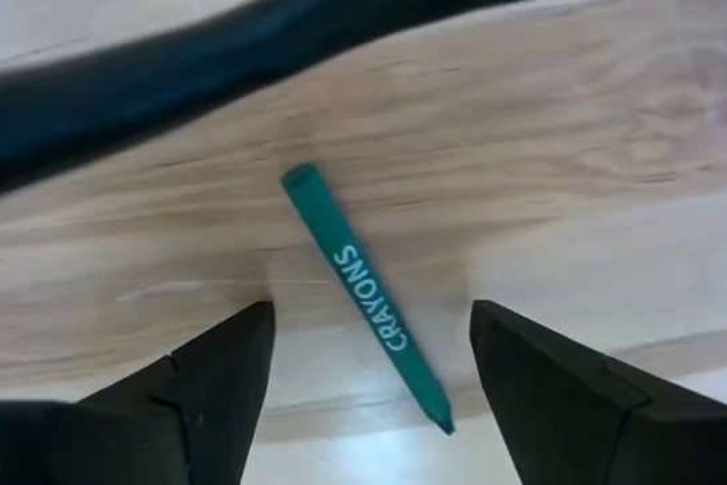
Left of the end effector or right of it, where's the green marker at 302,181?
Left
